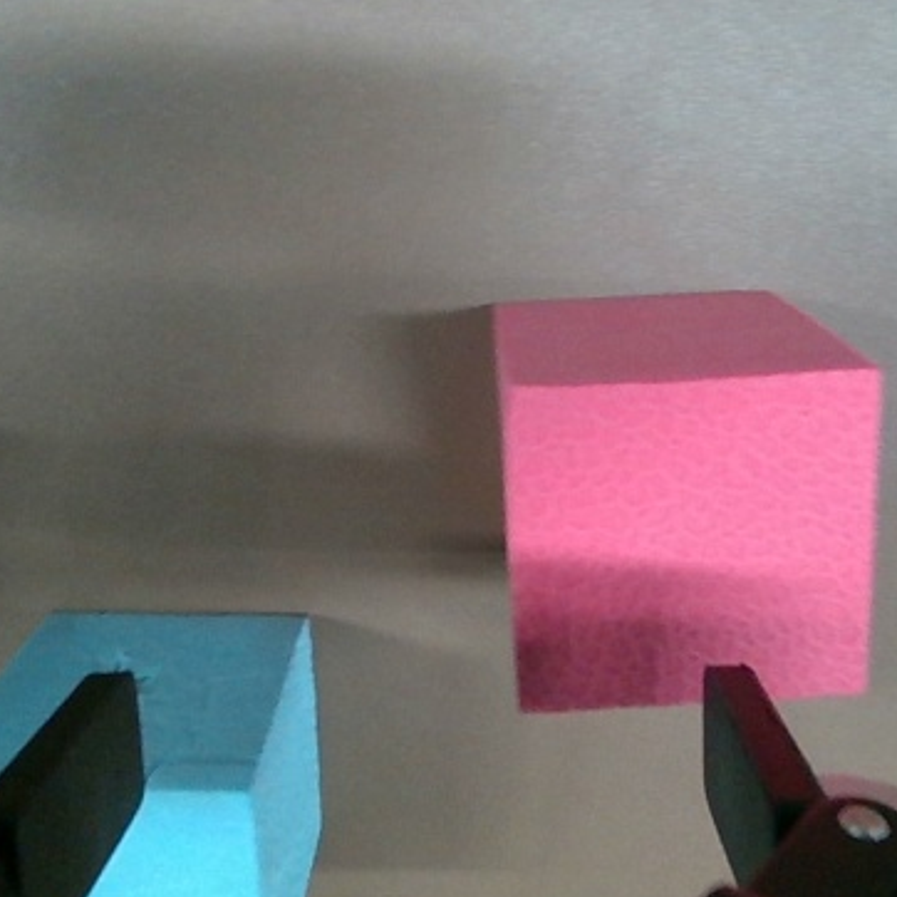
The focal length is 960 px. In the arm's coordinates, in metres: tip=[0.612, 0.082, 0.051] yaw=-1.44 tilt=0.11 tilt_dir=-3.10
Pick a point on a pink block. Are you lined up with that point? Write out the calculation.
Pink block: pixel (687, 434)
Spot straight below the gripper: (438, 540)
Offset right in the image ≈ 0.043 m
Offset up in the image ≈ 0.046 m
Image right, in the arm's axes = (cos(yaw), sin(yaw)) = (cos(-1.44), sin(-1.44)) = (0.130, -0.991)
Image up, in the arm's axes = (-sin(yaw), cos(yaw)) = (0.991, 0.130)
Move = offset right × image right + offset up × image up = 0.043 × (0.130, -0.991) + 0.046 × (0.991, 0.130) = (0.051, -0.037) m
New position = tip + move = (0.612, 0.082) + (0.051, -0.037) = (0.663, 0.045) m
Length of the move = √(0.051² + (-0.037)²) = 0.063 m
Lined up (within 0.02 m)? 0.063 ≥ 0.02, so no
